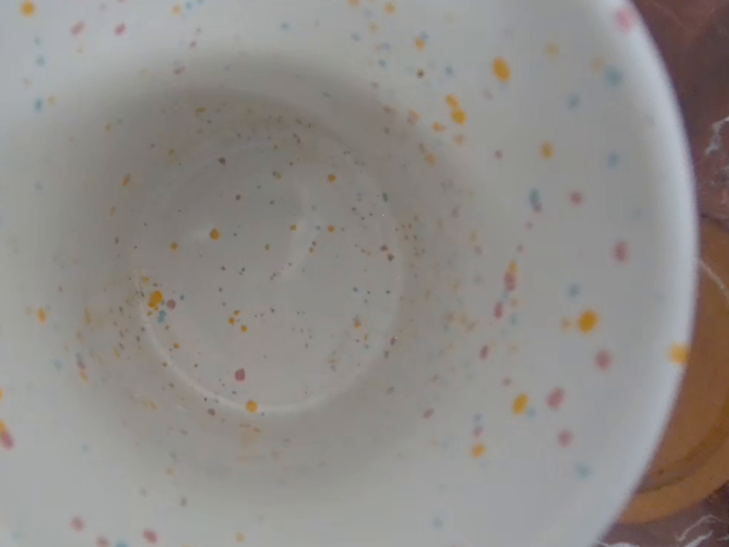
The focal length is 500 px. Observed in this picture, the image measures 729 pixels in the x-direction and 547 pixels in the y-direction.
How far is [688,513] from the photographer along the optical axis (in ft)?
0.758

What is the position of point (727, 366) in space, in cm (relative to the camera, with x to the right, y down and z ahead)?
(12.7, 3.2, 21.8)

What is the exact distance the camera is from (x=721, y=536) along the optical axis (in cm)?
23.4

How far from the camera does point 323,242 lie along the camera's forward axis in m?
0.136

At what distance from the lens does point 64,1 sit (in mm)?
55

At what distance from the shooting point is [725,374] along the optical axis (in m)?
0.219

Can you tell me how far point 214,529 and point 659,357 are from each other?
0.197 ft

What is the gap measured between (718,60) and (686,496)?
151mm

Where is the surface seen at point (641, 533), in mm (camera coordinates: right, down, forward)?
(104, 95, 228)

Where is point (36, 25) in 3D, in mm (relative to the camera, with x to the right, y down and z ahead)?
(-40, -28, 54)

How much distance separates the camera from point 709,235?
0.698 ft

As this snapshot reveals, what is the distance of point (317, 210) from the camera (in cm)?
13.5

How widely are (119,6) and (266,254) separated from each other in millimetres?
78

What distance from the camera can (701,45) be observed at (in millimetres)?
219

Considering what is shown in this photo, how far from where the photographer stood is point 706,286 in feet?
0.704
